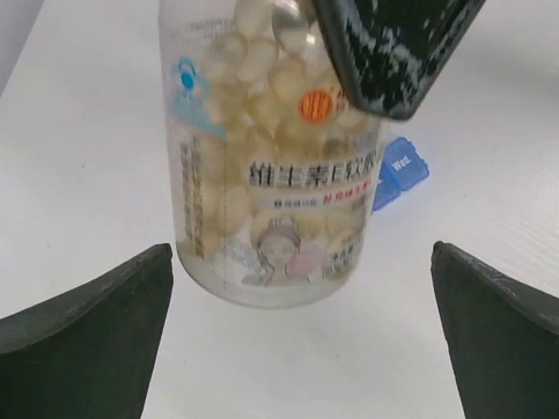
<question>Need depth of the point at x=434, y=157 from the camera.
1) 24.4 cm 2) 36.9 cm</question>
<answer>2</answer>
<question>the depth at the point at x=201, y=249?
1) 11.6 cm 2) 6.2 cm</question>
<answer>1</answer>
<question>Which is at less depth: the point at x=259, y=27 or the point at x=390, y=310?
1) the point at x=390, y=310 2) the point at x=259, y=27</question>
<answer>2</answer>
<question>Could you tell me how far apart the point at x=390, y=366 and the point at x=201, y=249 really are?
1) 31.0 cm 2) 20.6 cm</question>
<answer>1</answer>
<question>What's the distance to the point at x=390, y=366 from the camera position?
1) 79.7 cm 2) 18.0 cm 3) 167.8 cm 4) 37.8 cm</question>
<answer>4</answer>
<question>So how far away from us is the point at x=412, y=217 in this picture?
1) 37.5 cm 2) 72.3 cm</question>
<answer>1</answer>
